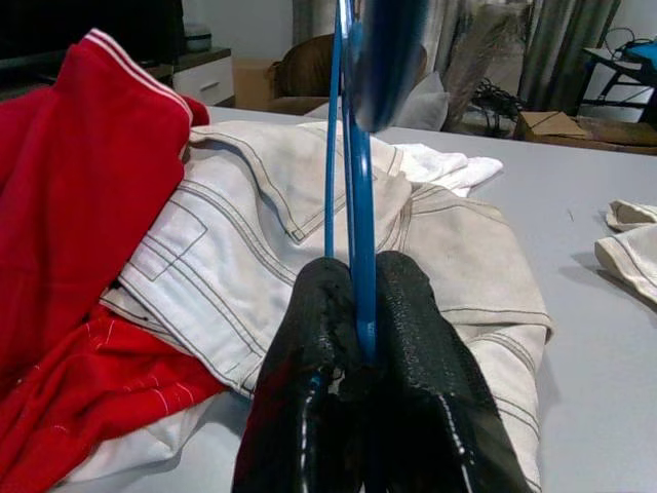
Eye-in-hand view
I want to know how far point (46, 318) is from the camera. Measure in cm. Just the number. 23.9
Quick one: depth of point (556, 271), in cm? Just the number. 38.5
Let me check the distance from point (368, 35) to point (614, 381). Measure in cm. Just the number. 31.7
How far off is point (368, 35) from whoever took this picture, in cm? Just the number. 5.2
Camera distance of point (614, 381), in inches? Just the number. 11.0
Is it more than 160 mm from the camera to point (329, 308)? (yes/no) no
